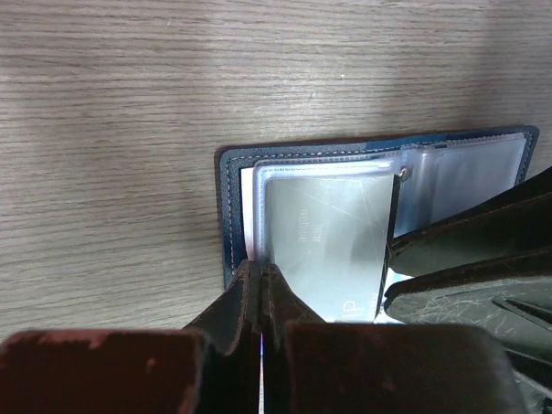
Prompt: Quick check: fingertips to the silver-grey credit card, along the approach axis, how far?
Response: Around 13 millimetres.

